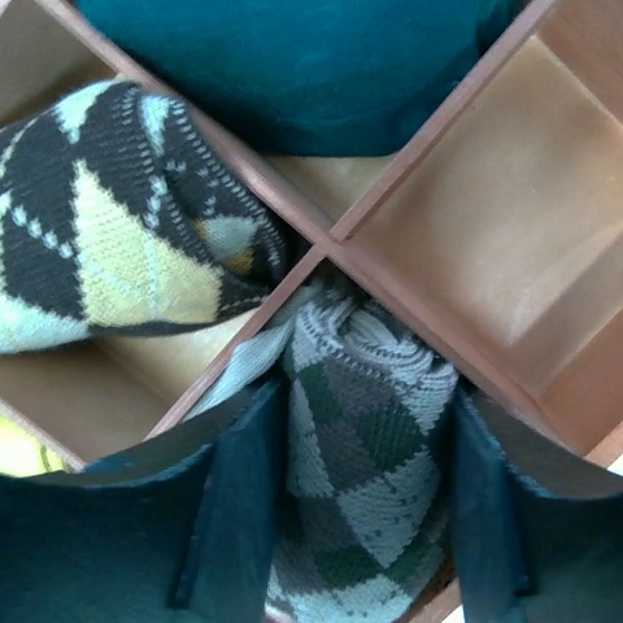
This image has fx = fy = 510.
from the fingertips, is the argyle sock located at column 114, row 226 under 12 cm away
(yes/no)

Yes.

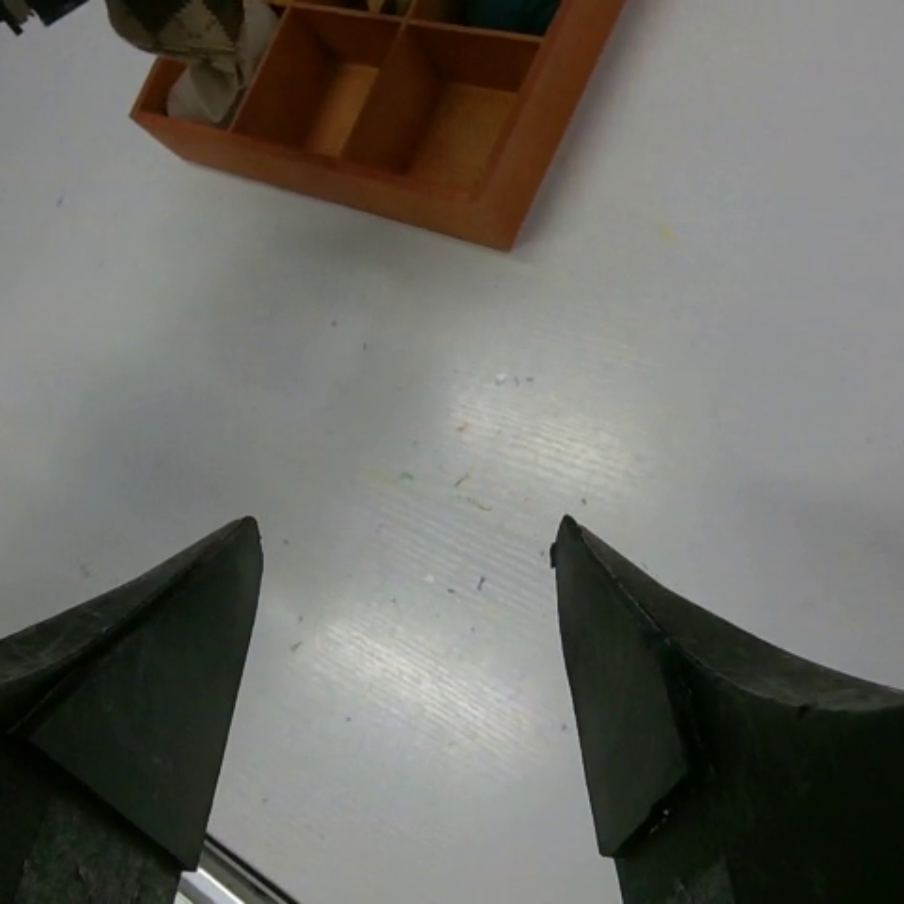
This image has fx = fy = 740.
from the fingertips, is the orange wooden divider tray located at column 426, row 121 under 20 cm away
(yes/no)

No.

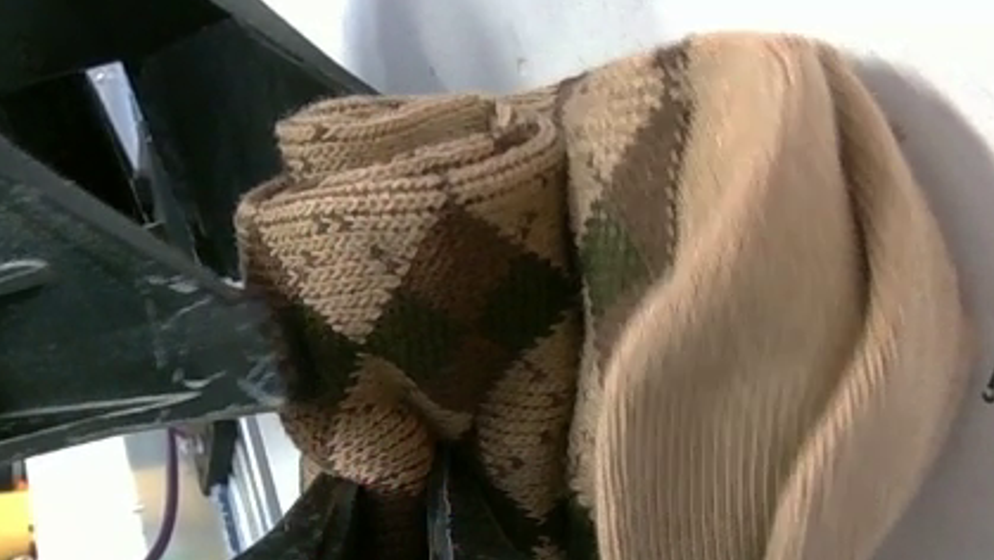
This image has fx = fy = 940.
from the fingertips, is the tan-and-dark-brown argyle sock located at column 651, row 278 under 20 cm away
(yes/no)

Yes.

